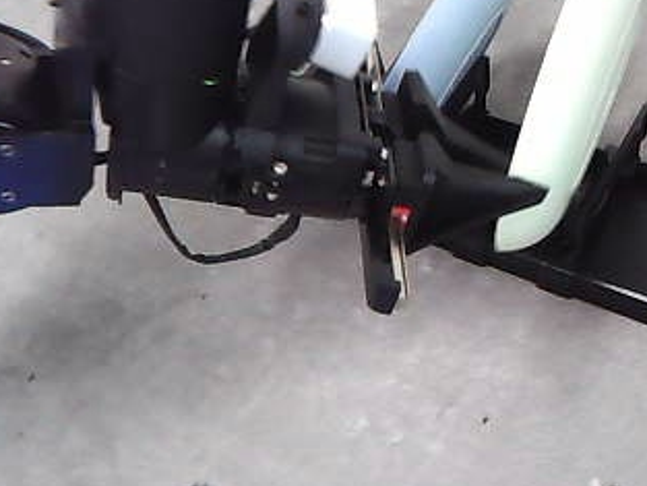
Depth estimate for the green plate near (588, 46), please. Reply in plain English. Judging by eye, the green plate near (588, 46) is 42.8 centimetres from the camera.
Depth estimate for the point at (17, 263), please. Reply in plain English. Judging by eye, the point at (17, 263) is 69.4 centimetres from the camera.
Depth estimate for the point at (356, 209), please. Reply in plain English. Judging by eye, the point at (356, 209) is 44.4 centimetres from the camera.
